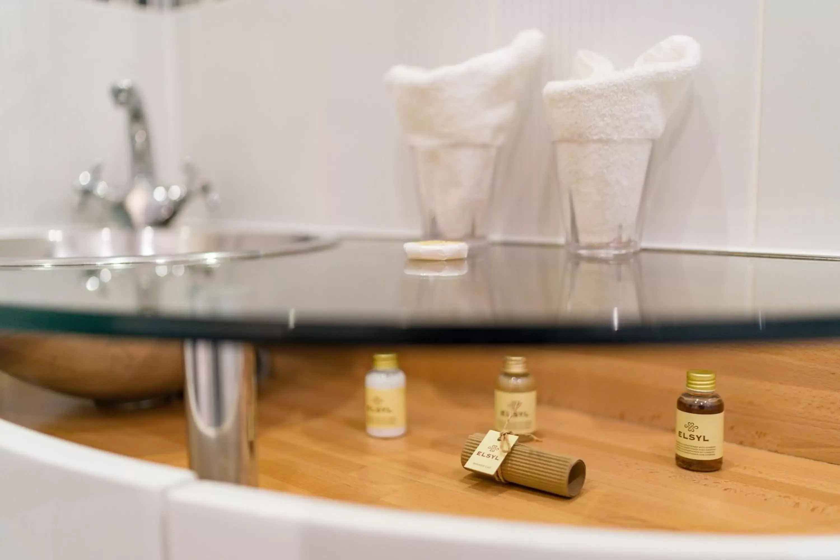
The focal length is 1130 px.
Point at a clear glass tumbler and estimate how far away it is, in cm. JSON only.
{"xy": [602, 194], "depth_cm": 90.8}
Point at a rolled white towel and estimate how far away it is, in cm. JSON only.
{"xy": [613, 136], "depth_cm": 88.7}
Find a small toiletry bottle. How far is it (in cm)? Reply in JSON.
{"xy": [700, 423], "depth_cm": 83.0}
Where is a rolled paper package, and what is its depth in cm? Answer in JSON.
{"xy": [536, 468], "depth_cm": 81.1}
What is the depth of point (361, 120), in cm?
119.6
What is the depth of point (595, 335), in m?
0.62
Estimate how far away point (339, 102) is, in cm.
121.5
